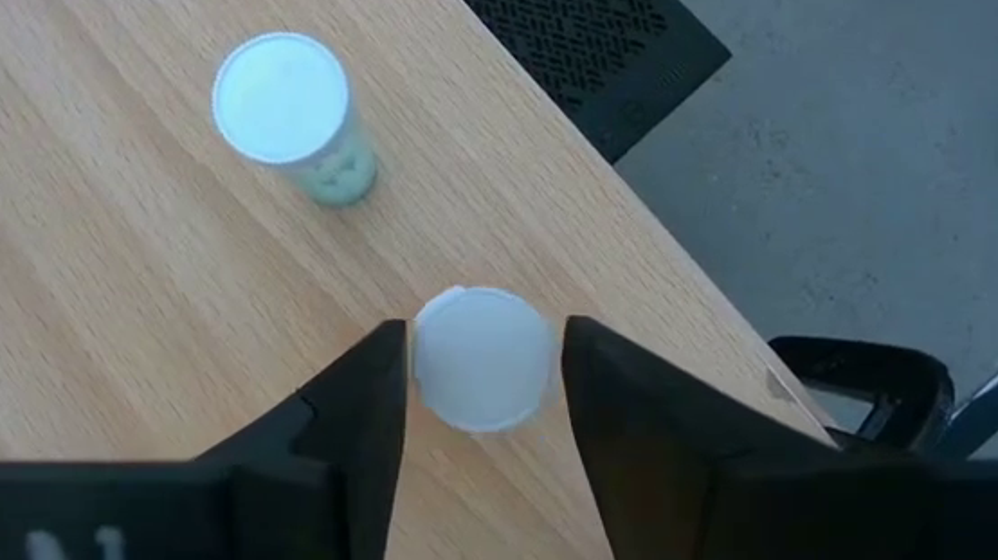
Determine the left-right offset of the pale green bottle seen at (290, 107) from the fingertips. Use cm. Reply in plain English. The left/right displacement of the pale green bottle seen at (290, 107) relative to the tool tip is 3.8 centimetres to the left.
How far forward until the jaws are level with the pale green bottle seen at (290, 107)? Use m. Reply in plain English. In the gripper's forward direction, the gap from the tips to the pale green bottle seen at (290, 107) measures 0.017 metres.
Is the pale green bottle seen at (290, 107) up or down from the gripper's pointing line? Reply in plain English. In the gripper's own frame, the vertical direction toward the pale green bottle seen at (290, 107) is up.
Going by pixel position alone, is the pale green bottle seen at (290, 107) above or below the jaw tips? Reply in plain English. The pale green bottle seen at (290, 107) appears above the jaw tips in the frame.
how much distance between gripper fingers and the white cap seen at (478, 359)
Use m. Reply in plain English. The separation between the fingertips and the white cap seen at (478, 359) measures 0.006 metres.
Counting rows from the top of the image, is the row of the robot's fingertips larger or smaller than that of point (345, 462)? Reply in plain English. The row number is smaller for the robot's fingertips.
